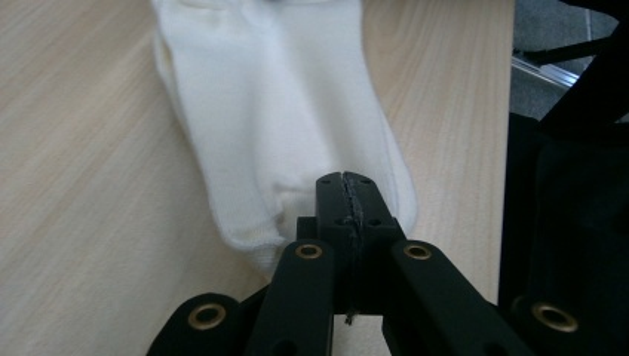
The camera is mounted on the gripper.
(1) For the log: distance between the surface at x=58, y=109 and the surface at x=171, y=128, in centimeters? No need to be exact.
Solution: about 4 cm
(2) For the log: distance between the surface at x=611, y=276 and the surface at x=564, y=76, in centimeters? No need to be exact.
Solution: about 145 cm
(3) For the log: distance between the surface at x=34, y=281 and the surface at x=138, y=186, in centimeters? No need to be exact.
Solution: about 4 cm
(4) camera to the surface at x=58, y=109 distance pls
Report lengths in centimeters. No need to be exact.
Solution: about 12 cm
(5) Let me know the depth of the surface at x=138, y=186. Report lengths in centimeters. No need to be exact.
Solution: about 11 cm
